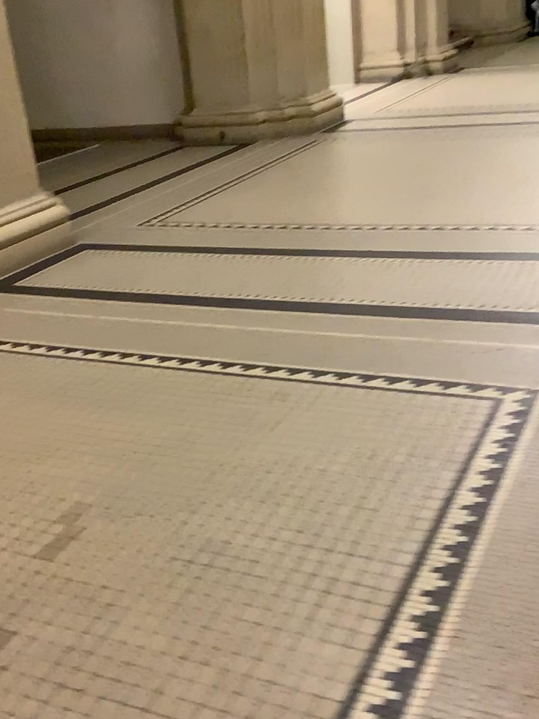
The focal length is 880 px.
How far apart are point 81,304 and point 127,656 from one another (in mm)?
2232

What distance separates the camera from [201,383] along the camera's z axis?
2.75m

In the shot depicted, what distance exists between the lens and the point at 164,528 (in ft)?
6.50

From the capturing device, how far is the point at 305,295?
3461 mm

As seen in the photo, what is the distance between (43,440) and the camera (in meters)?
2.46

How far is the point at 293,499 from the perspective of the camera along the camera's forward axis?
2.05 m

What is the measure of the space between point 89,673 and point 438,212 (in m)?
3.30

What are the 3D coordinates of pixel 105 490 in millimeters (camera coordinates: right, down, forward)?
(-405, 326, 2166)

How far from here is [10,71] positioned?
424 centimetres

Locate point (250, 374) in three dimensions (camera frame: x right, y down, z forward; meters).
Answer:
(-0.06, 0.05, 2.77)

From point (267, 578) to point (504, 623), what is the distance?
0.47 meters

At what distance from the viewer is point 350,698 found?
145cm

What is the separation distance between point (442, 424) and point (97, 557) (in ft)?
3.18

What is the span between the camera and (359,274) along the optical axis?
365cm

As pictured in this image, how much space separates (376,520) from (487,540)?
0.24 metres

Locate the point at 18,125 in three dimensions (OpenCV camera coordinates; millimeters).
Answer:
(-1239, -1155, 4350)

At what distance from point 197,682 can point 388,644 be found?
34 cm

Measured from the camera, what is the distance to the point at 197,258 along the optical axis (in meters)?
4.12
